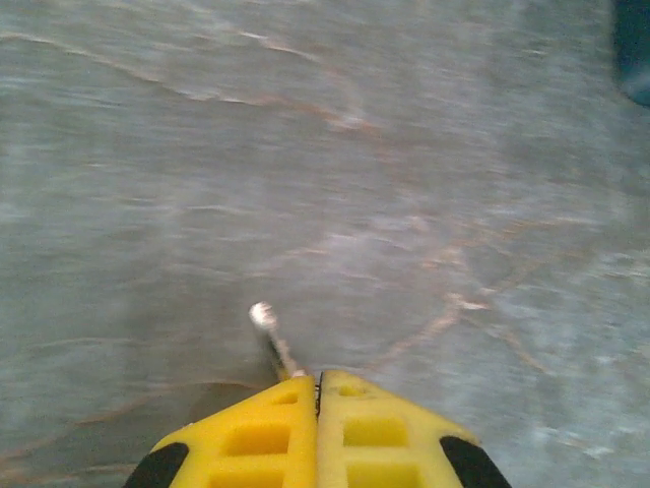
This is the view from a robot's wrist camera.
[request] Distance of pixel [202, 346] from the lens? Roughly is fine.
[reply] Depth: 10 centimetres.
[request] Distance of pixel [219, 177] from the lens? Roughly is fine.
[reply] Depth: 11 centimetres.
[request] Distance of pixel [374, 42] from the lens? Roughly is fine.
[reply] Depth: 13 centimetres.
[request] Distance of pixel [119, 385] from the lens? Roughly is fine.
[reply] Depth: 9 centimetres.
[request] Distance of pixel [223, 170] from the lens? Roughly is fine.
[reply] Depth: 11 centimetres.
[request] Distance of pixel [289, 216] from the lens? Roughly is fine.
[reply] Depth: 11 centimetres.
